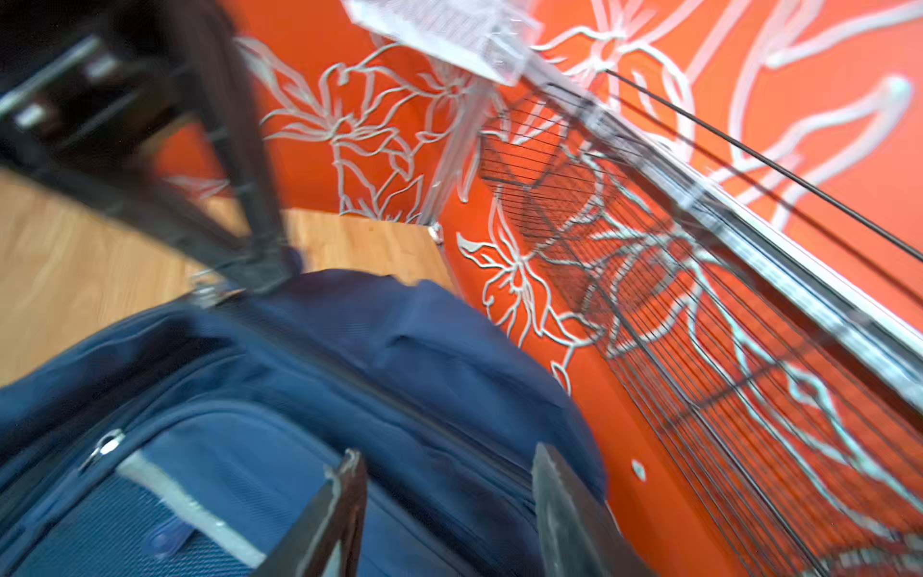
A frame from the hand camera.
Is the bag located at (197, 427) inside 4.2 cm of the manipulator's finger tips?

No.

